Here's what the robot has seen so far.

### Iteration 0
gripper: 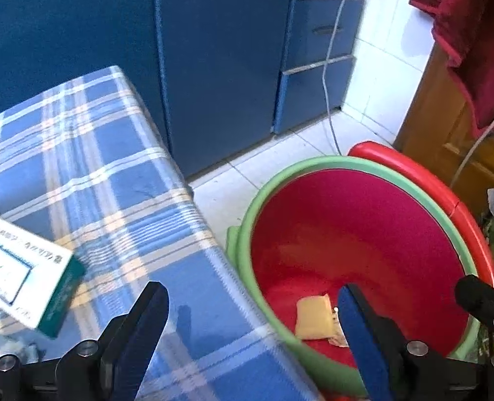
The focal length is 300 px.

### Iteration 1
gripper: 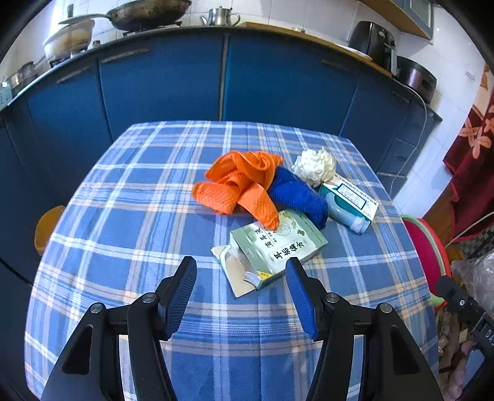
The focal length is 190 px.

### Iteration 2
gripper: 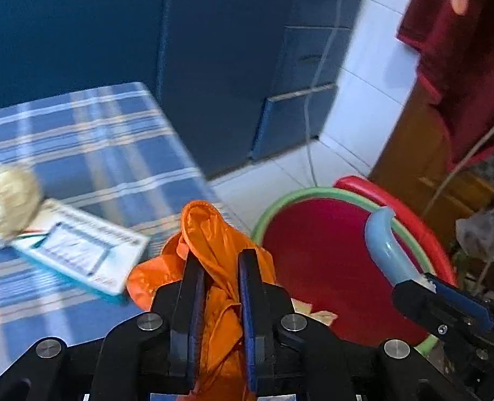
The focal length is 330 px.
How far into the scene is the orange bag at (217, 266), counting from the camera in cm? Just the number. 10.8
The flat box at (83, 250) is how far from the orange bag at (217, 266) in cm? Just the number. 13.6
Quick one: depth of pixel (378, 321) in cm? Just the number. 44.6
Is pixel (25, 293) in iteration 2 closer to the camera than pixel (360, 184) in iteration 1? yes
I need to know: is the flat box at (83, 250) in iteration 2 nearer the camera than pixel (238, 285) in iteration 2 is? no
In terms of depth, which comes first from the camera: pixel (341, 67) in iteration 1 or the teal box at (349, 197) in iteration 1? teal box at (349, 197) in iteration 1
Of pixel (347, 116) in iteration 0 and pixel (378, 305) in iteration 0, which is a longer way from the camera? pixel (347, 116) in iteration 0
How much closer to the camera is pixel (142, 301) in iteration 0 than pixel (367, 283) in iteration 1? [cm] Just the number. 7.6
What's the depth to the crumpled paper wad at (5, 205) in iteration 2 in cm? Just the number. 18.0
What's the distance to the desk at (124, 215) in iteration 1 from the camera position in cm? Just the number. 20.2
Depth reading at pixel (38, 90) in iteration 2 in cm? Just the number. 48.4
